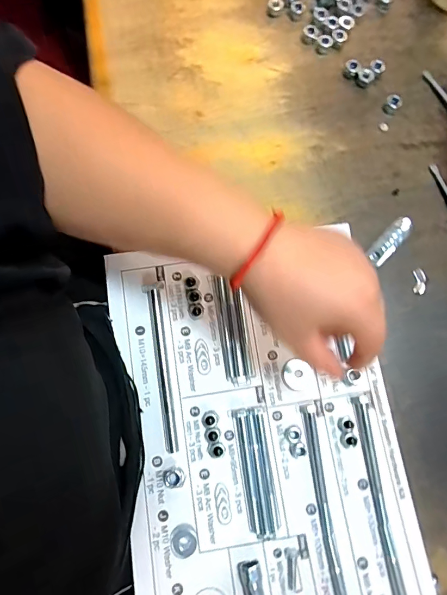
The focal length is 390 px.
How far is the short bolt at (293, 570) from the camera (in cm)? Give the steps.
Edge pixels: (291, 548), (295, 592)
True size: about 3.7 cm
Size in pixels = sqrt((295 - 291)^2 + (592 - 548)^2) = 44 px
Distance = focal length * true size / size in pixels = 390 * 3.7 / 44 = 32.8 cm
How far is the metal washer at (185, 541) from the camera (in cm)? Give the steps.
Edge pixels: (183, 524), (183, 559)
True size: about 2.9 cm
Size in pixels = 559 - 524 = 35 px
Distance = focal length * true size / size in pixels = 390 * 2.9 / 35 = 32.3 cm
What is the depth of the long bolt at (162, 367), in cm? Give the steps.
Edge pixels: (153, 284), (168, 452)
True size: about 15.2 cm
Size in pixels = sqrt((168 - 153)^2 + (452 - 284)^2) = 169 px
Distance = focal length * true size / size in pixels = 390 * 15.2 / 169 = 35.1 cm
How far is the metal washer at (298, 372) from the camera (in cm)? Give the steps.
Edge pixels: (281, 375), (314, 375)
True size: about 3.0 cm
Size in pixels = 314 - 281 = 33 px
Distance = focal length * true size / size in pixels = 390 * 3.0 / 33 = 35.5 cm
